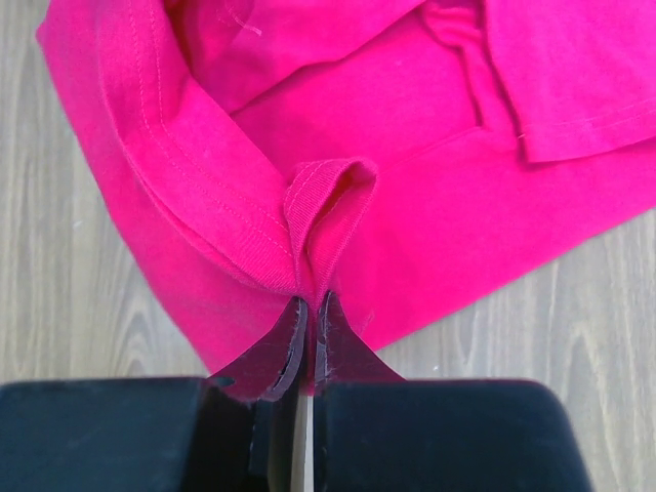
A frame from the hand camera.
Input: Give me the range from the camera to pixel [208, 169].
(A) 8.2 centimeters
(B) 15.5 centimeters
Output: B
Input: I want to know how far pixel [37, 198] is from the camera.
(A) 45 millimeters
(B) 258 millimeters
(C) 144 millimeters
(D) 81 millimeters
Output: B
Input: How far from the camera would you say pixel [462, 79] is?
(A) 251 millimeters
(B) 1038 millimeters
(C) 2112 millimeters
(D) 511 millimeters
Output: A
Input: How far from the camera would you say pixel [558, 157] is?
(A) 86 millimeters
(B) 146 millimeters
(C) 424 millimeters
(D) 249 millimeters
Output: D
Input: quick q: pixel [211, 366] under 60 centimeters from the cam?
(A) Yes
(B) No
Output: A
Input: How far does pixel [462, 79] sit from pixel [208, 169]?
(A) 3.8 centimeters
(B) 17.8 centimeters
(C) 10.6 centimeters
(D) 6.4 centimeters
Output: B
